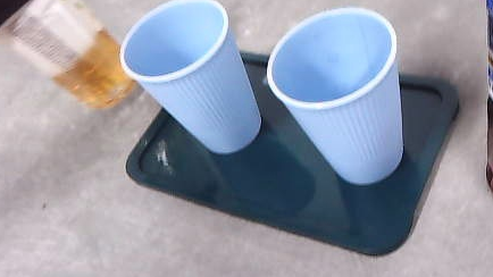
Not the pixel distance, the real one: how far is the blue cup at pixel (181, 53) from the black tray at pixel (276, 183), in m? 0.129m
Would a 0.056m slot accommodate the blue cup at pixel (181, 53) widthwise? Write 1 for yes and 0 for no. 0
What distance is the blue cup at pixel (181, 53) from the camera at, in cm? 41.3cm
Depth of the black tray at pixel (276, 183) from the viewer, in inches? 16.2in
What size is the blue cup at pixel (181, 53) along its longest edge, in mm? 119mm
